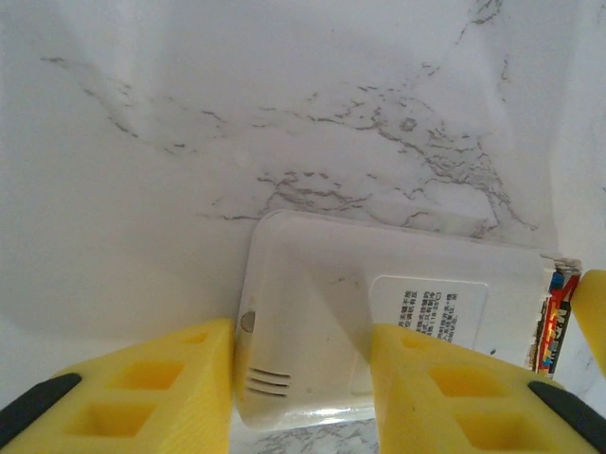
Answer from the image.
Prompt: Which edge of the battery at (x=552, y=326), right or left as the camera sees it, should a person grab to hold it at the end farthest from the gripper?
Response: Right

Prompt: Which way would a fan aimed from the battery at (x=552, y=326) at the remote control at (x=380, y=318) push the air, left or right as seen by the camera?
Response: Left

